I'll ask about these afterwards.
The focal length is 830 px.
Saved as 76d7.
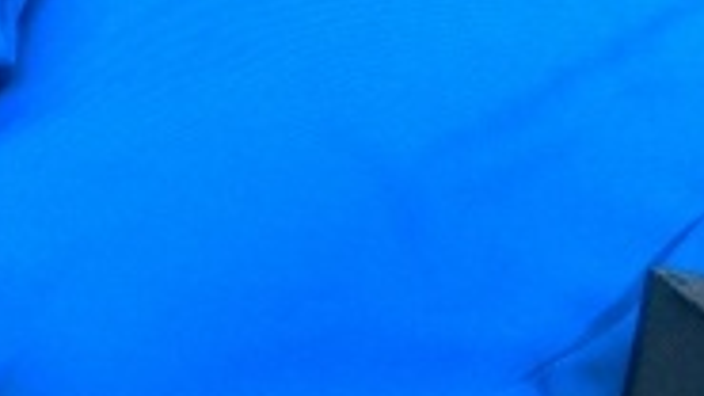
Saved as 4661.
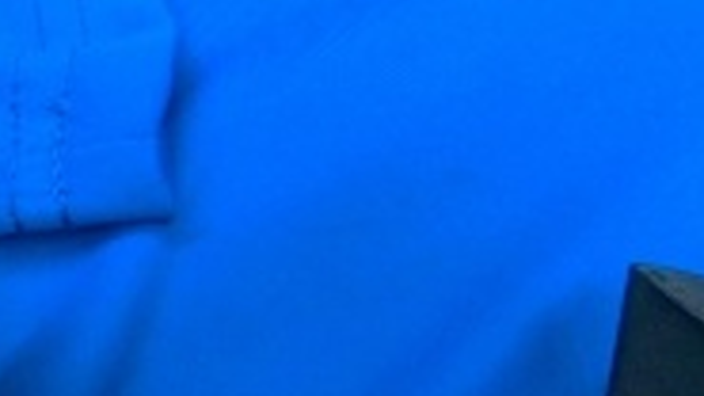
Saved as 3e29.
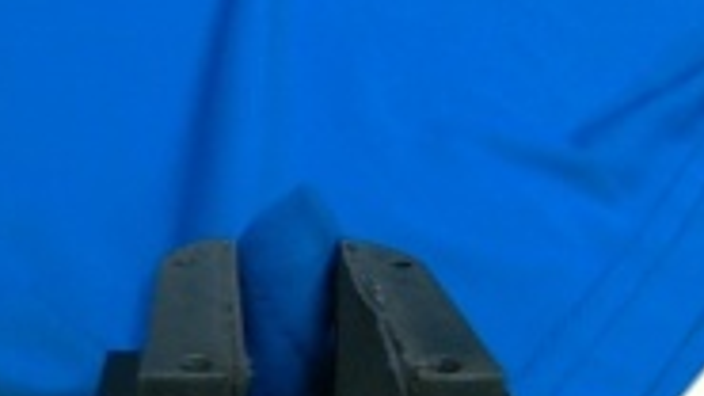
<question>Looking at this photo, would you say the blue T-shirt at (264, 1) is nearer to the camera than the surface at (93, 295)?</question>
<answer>nope</answer>
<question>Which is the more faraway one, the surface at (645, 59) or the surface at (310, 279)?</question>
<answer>the surface at (645, 59)</answer>
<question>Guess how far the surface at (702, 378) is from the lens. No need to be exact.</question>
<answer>18 centimeters</answer>
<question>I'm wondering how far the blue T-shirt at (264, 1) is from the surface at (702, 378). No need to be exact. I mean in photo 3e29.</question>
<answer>13 centimeters</answer>
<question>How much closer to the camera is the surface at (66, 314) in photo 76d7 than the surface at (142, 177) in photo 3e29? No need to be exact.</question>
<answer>6 centimeters</answer>
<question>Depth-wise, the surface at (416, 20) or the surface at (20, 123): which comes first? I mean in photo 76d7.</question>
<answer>the surface at (20, 123)</answer>
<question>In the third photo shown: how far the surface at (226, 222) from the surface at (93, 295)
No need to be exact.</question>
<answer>3 centimeters</answer>
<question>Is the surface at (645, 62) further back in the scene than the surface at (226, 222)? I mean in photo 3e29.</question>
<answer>yep</answer>
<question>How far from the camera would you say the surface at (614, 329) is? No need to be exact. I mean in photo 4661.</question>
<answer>12 centimeters</answer>
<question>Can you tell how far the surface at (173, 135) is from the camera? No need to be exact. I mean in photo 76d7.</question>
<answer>13 centimeters</answer>
